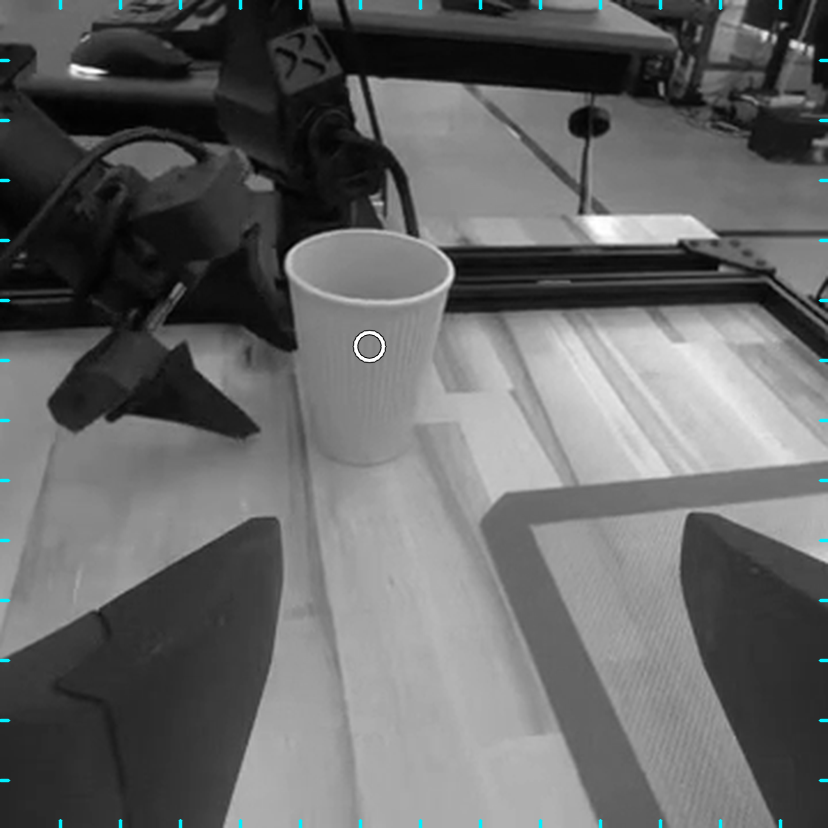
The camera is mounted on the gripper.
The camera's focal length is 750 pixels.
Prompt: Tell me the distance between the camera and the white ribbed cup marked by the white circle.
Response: 360mm

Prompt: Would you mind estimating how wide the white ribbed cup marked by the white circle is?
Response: 73mm

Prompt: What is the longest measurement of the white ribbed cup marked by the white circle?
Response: 127mm

